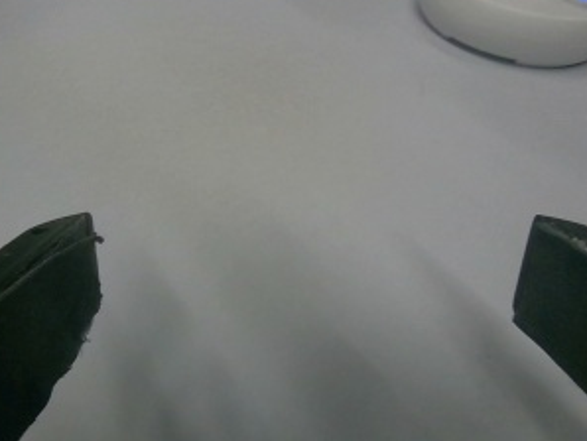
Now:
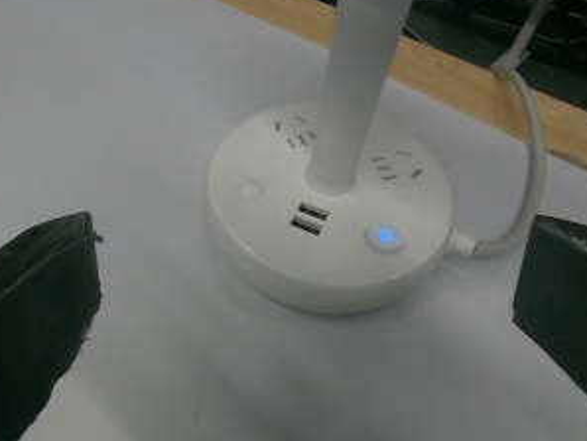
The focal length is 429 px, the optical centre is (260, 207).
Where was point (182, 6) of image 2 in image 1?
out of view
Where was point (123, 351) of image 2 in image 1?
[361, 58]
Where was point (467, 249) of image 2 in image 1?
out of view
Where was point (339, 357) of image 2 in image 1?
[529, 88]
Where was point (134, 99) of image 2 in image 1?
out of view
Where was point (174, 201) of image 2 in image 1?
out of view
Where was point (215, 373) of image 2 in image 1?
[432, 78]
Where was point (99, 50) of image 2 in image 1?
out of view
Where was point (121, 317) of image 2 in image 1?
[357, 44]
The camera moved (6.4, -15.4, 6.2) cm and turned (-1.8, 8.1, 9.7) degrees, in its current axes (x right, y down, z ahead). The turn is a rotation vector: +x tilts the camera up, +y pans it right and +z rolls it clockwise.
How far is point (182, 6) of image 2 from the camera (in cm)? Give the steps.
Same point in image 1: out of view, so can't triangulate
Estimated depth ≈ 35.2 cm
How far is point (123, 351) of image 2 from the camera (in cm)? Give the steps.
Same point in image 1: (361, 58)
Lens distortion: small
With the camera's turn undone = (361, 58) rotated by (1.8, -8.1, -9.7) degrees = (272, 36)
Parallax in y = 36 - 351 = -315 px
Pixels from centre = 36 - 207 = -171 px
Depth = (focal length * move down - pixels from centre * move ahead) / parallax = (429 * (-15.4) - (-171) * 6.2) / (-315) = (-6606.6 - (-1060.2)) / (-315) = -5546.4 / (-315) = 17.6 cm
